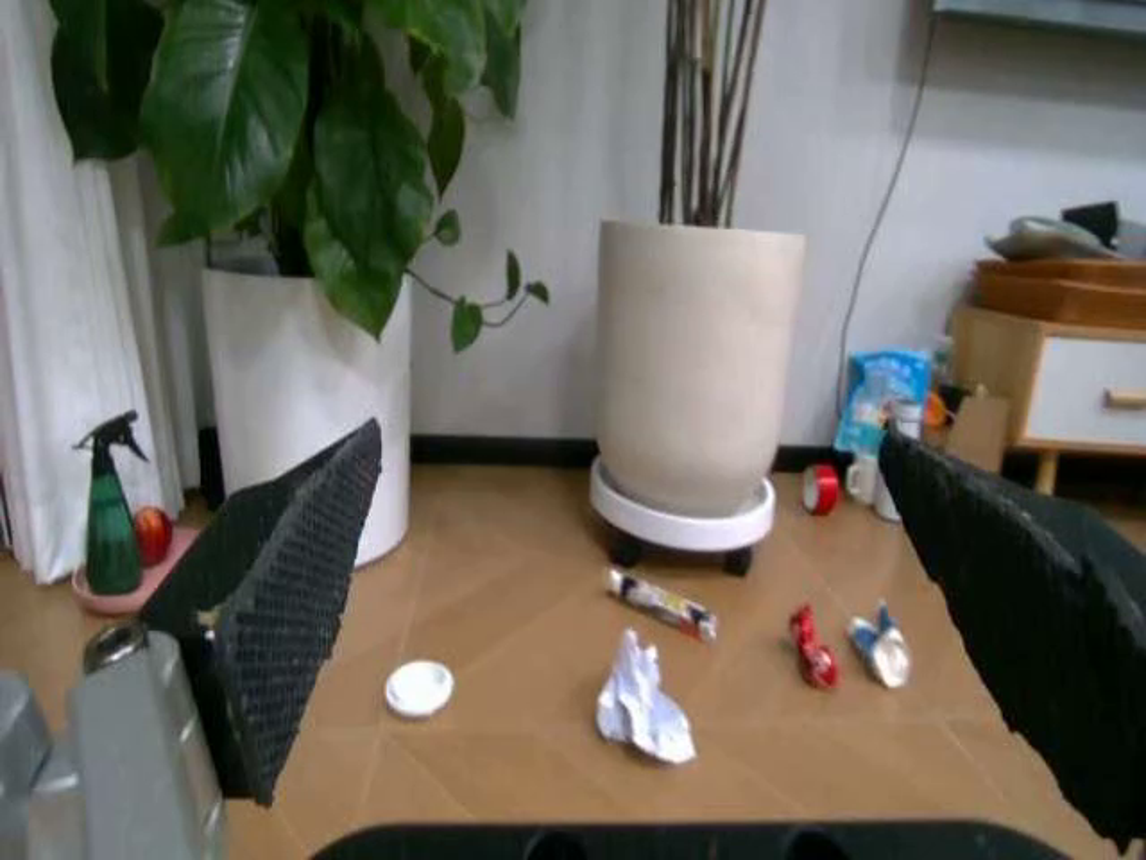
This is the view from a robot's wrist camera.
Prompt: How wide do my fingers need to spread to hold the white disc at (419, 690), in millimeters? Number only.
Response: 99

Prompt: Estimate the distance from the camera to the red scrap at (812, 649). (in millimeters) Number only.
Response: 914

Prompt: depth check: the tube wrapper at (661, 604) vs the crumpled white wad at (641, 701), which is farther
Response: tube wrapper

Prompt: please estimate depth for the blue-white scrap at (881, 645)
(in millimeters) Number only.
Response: 911

